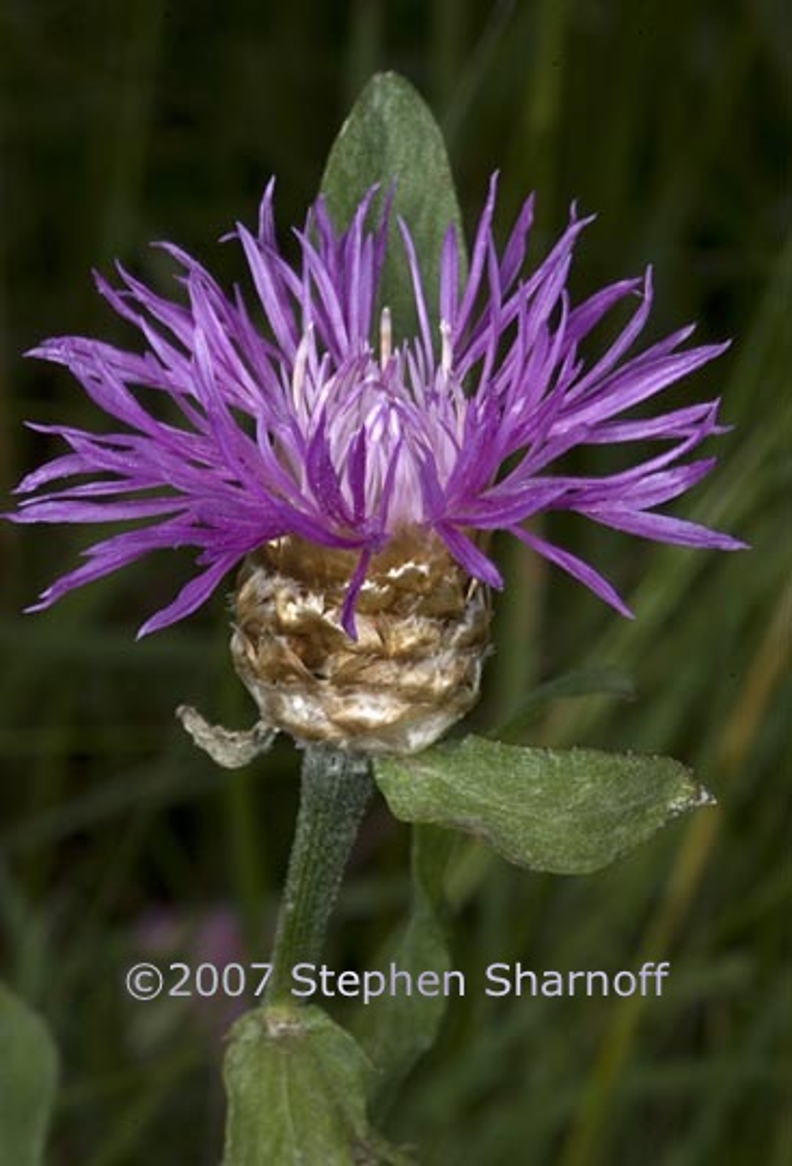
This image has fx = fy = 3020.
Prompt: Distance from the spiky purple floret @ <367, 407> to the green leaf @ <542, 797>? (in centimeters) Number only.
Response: 2.3

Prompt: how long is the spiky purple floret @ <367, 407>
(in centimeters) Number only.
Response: 3.6

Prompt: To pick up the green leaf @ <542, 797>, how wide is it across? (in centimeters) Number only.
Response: 0.6

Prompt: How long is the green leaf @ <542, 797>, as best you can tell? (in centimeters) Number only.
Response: 1.7

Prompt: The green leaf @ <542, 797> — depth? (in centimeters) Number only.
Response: 16.0

